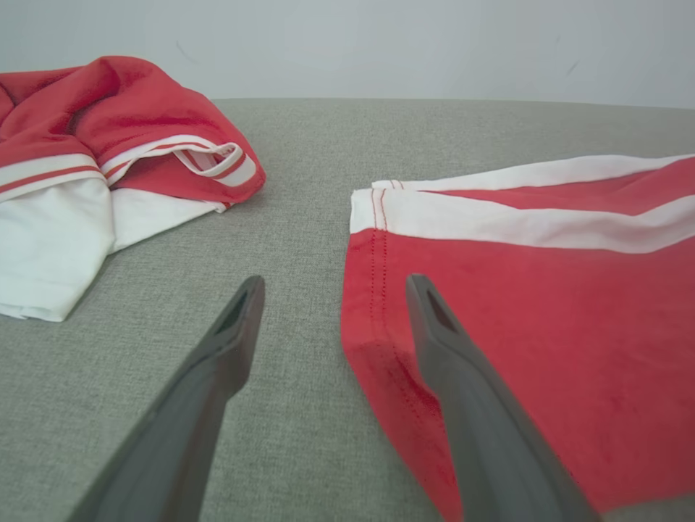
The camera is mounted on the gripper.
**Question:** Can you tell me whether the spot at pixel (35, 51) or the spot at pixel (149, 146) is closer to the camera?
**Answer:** spot at pixel (149, 146)

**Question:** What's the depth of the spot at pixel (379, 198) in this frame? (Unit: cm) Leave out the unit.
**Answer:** 18.9

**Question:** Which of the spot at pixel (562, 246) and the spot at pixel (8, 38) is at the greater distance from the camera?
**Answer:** spot at pixel (8, 38)

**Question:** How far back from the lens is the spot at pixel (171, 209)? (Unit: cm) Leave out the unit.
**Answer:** 21.6

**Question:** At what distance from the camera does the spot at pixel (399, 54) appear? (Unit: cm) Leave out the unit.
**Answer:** 52.3

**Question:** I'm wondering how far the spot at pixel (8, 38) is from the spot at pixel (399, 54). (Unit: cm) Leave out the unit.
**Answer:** 63.0

